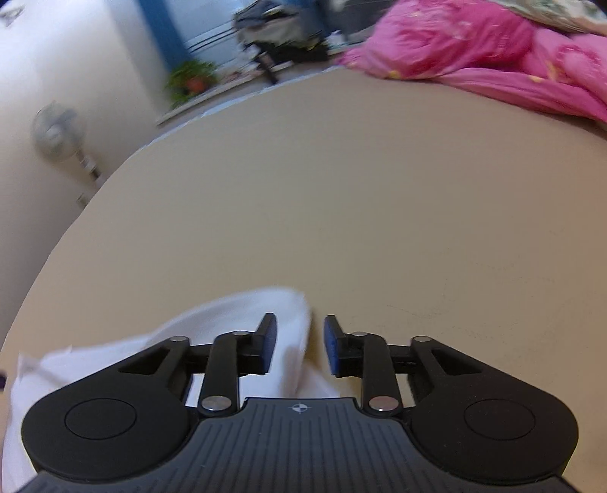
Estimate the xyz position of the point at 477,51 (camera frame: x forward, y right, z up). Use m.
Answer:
(0.476, 0.443, 0.523)

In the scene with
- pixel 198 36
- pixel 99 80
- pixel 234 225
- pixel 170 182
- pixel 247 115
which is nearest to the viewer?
pixel 234 225

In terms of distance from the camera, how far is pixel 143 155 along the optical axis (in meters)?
1.052

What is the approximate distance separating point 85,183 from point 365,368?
241.5 cm

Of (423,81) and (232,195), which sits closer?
(232,195)

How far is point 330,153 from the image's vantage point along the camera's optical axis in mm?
455

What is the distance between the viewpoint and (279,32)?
1.518m

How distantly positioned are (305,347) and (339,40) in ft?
6.527

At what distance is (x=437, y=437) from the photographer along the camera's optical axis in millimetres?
44

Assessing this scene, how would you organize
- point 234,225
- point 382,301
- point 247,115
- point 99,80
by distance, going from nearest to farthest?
point 382,301
point 234,225
point 247,115
point 99,80

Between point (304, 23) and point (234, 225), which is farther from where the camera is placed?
point (304, 23)

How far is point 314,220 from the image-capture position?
334 millimetres

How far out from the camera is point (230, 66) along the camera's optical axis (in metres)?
1.823

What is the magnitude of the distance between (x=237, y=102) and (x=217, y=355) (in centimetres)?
133.5

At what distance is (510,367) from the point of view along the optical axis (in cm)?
14.9

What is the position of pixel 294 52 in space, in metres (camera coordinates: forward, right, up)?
(1.508, -0.059, 1.331)

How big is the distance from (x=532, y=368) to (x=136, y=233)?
1.989 feet

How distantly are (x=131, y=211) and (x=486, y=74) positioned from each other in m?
0.912

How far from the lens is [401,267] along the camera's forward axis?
0.247 m

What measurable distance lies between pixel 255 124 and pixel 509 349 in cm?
78.5

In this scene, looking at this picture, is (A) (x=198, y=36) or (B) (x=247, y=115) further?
(A) (x=198, y=36)

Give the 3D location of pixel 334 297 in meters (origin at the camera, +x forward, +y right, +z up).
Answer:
(0.247, 0.027, -0.036)

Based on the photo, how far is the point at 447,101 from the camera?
1.666 ft
